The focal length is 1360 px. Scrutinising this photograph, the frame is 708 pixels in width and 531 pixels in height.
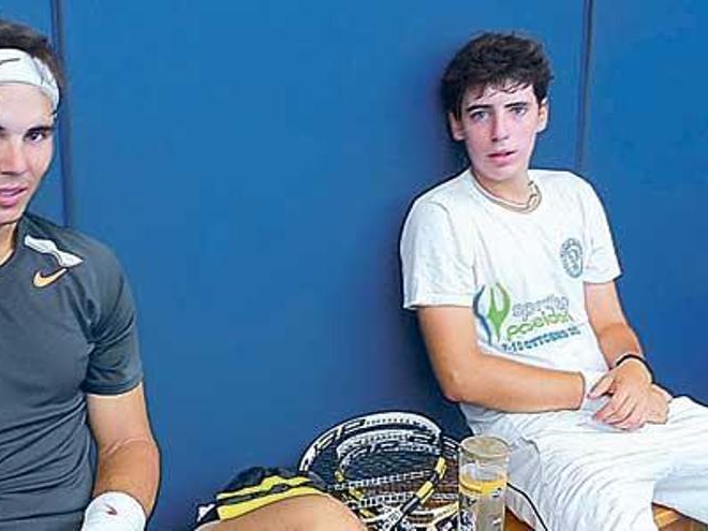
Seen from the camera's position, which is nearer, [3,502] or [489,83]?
[3,502]

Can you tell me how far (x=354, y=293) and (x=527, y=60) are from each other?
1.45 feet

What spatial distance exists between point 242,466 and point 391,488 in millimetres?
246

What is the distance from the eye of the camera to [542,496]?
1.95m

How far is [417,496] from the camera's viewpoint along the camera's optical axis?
197 centimetres

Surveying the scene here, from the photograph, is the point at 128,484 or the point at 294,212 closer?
the point at 128,484

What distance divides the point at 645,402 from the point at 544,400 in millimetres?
151

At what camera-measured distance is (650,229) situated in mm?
2418

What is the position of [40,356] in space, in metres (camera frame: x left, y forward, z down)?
(0.38, 1.64, 0.11)

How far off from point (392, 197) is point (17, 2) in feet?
2.16

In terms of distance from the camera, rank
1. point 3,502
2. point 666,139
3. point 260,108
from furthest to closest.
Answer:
point 666,139
point 260,108
point 3,502

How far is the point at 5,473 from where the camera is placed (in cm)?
164

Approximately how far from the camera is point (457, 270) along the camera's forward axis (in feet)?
6.64

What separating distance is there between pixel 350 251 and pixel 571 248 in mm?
352

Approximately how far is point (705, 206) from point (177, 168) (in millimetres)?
1052

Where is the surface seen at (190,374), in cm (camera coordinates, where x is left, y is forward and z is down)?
(24, 201, 16)

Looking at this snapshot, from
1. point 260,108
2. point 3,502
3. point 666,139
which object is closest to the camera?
point 3,502

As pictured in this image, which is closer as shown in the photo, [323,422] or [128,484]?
[128,484]

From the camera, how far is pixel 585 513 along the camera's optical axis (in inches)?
73.8

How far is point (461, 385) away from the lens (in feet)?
6.60

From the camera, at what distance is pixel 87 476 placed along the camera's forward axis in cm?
174

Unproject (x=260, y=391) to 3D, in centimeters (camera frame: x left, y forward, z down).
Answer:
(14, 208, 19)

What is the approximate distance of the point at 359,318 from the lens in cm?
213
